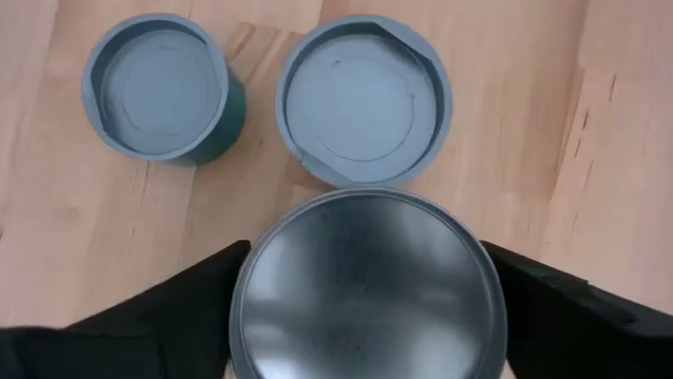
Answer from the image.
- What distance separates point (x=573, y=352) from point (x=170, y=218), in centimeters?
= 17.6
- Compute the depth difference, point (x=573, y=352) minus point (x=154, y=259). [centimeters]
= -11.2
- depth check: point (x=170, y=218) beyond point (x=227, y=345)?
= yes
